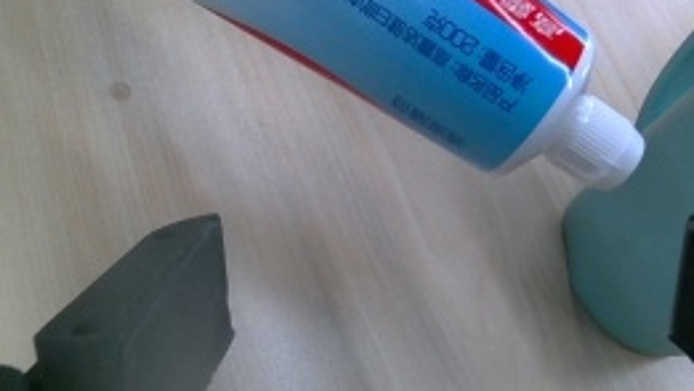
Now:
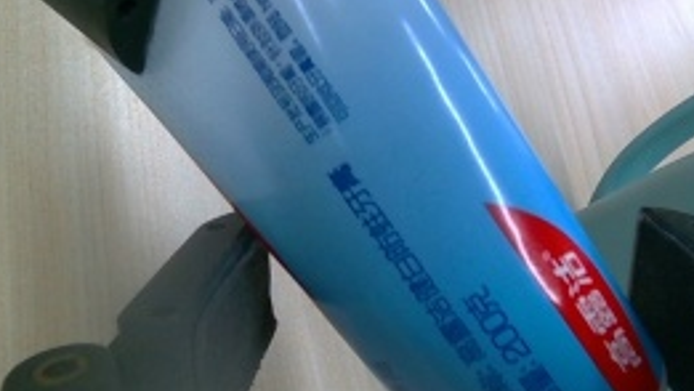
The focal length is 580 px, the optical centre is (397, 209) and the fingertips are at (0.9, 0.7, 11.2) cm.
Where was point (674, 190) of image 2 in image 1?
out of view
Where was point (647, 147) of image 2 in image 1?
[674, 78]
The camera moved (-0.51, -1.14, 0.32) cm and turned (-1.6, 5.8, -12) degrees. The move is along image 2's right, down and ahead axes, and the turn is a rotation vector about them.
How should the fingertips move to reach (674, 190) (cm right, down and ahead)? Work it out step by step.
Match in image 1: out of view, so can't triangulate
Estimated depth ≈ 16.5 cm
Right of the camera = (x - centre x) · depth / focal length = (674 - 397) · 16.5 / 580 = 7.9 cm
Down from the camera = (y - centre y) · depth / focal length = (190 - 209) · 16.5 / 580 = -0.5 cm
Offset = (right, down, depth) - fingertips = (7.9, -0.5, 16.5) - (0.9, 0.7, 11.2) = (7.0, -1.2, 5.3) cm
Between the fingers? no
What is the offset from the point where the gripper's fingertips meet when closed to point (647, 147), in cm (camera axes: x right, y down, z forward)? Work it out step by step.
Match in image 1: (674, 78)
Lens distortion: small
Without the rotation = (674, 78) rotated by (1.6, -5.8, 12) degrees = (628, 119)
Shift in y = 119 - 147 = -28 px
Pixels from centre = 119 - 209 = -90 px
Depth = (focal length · move down - pixels from centre · move ahead) / shift = (580 · (-1.14) - (-90) · 0.32) / (-28) = (-661.2 - (-28.8)) / (-28) = -632.4 / (-28) = 22.6 cm
Right of the camera = (x - centre x) · depth / focal length = (647 - 397) · 22.6 / 580 = 9.7 cm
Down from the camera = (y - centre y) · depth / focal length = (147 - 209) · 22.6 / 580 = -2.4 cm
Offset = (right, down, depth) - fingertips = (9.7, -2.4, 22.6) - (0.9, 0.7, 11.2) = (8.8, -3.1, 11.4) cm
Between the fingers? no
